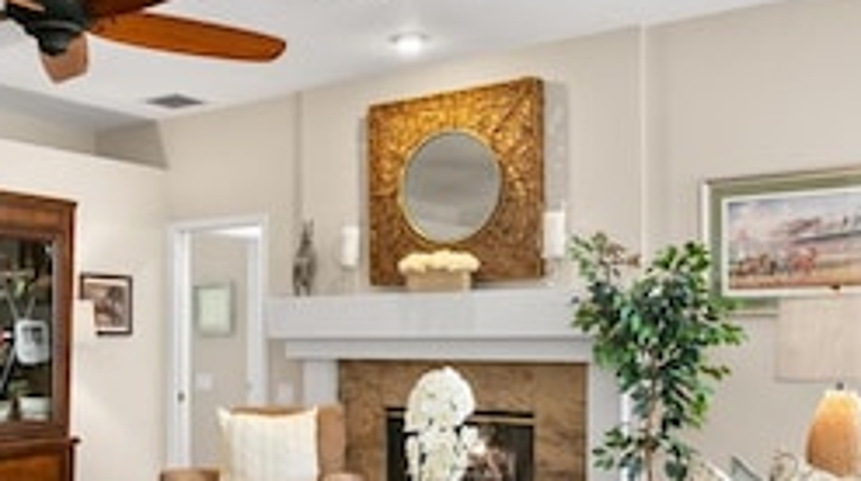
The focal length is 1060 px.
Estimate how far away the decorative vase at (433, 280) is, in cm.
533.2
